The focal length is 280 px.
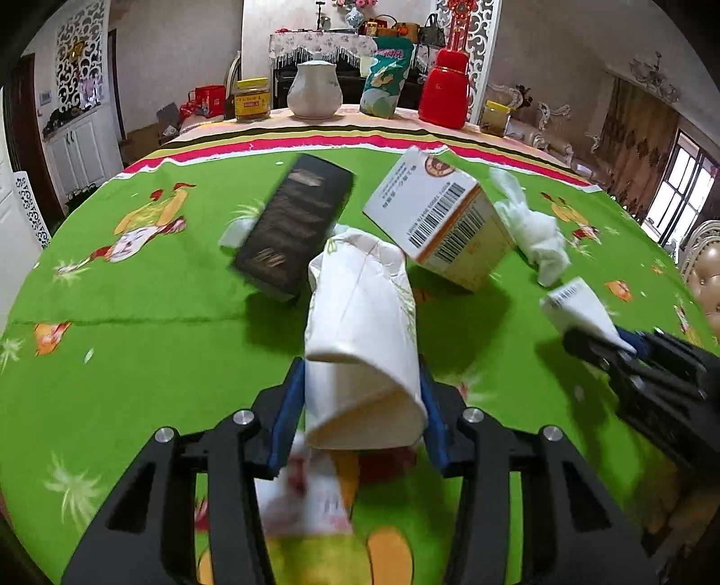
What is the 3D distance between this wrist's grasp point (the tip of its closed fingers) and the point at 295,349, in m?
0.04

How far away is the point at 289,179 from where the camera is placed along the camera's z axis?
148 mm

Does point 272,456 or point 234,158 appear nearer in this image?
point 272,456

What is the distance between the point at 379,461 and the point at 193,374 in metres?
0.11

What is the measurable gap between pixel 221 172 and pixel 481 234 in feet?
1.06

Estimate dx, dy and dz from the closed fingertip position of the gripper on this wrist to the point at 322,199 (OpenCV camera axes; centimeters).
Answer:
(-2.0, -9.0, 2.0)

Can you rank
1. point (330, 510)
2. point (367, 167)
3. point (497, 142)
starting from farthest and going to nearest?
point (497, 142)
point (367, 167)
point (330, 510)

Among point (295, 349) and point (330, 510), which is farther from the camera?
point (295, 349)

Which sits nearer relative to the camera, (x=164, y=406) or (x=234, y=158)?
(x=164, y=406)

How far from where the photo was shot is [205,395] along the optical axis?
0.12 metres

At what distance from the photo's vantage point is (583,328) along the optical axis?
0.13m

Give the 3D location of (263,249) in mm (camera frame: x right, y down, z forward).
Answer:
(-53, -25, 144)

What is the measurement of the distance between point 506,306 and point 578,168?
13.611 ft

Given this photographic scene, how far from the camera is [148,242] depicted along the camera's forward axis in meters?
0.20

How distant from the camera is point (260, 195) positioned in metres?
0.27

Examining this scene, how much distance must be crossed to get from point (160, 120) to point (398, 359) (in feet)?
13.62

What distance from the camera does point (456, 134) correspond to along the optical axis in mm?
564

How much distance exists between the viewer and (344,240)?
121 millimetres

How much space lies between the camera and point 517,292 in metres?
0.20

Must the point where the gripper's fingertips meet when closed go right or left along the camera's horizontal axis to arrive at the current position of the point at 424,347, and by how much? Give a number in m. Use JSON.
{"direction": "right", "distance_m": 0.039}

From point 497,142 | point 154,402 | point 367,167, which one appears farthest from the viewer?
point 497,142

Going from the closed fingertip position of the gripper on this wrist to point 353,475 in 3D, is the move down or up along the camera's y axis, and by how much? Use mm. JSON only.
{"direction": "down", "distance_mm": 47}

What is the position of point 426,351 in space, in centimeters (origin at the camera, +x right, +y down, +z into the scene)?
(4.0, 3.3, 15.9)

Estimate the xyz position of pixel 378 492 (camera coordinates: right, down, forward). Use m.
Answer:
(0.009, 0.089, 0.102)

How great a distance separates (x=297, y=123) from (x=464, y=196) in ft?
1.73

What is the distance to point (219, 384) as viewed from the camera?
5.14 inches

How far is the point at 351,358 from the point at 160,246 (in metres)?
0.23
